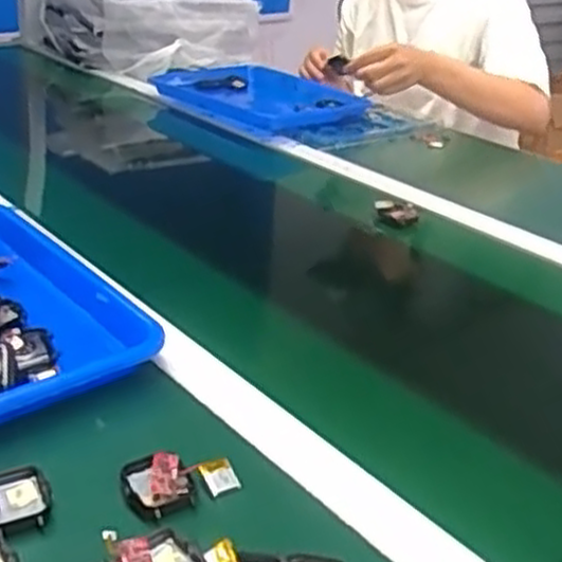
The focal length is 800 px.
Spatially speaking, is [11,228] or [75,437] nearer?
[75,437]

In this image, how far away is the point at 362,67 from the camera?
3.656ft

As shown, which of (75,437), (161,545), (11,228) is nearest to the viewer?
(161,545)

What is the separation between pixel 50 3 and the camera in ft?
5.242

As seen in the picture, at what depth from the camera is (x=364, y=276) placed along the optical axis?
1.518 metres

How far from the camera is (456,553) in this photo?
18.37 inches

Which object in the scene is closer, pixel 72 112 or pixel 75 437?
pixel 75 437

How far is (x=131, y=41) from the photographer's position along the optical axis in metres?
1.450

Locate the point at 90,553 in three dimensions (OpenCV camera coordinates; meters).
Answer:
(-0.100, 0.141, 0.448)

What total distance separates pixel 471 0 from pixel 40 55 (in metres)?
0.861

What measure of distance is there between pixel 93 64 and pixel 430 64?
0.650 m

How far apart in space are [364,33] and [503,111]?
15.79 inches

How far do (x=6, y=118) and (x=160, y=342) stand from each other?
1.131m

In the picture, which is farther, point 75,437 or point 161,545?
point 75,437

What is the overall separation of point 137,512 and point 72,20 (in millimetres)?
1193

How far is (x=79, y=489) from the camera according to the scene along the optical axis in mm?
494

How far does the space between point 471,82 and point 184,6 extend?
0.605 m

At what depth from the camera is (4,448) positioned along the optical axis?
1.741 feet

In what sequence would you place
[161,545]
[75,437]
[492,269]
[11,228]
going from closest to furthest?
[161,545] < [75,437] < [11,228] < [492,269]

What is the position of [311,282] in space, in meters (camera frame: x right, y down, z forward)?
(0.061, -0.001, 1.589)

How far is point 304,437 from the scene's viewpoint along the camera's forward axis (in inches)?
21.42

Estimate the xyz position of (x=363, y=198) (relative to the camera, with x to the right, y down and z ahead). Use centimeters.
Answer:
(12.0, -12.1, 115.9)

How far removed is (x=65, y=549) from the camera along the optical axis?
0.458 m
